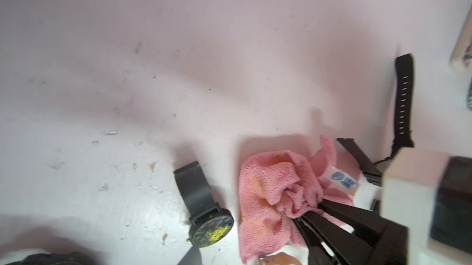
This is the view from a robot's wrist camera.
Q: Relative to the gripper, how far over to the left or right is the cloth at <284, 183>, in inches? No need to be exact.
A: right 1
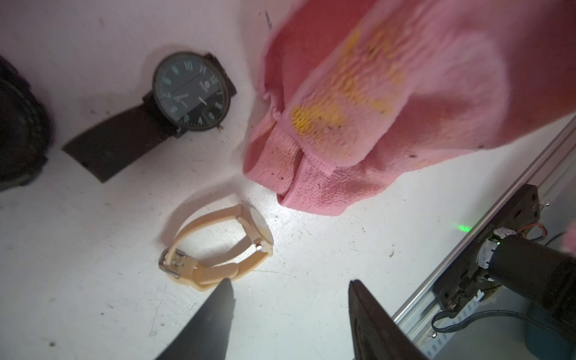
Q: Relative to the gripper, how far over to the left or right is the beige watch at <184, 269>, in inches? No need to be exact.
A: left 3
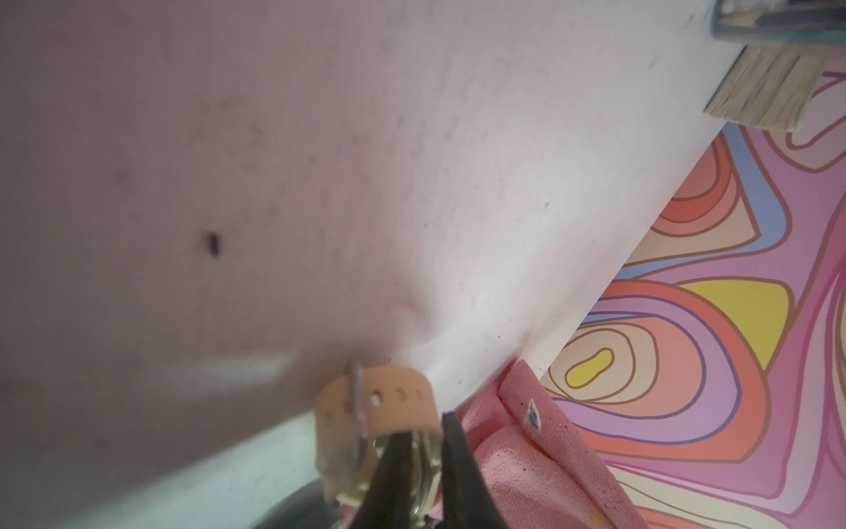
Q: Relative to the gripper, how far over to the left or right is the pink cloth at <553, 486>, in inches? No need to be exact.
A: right 3
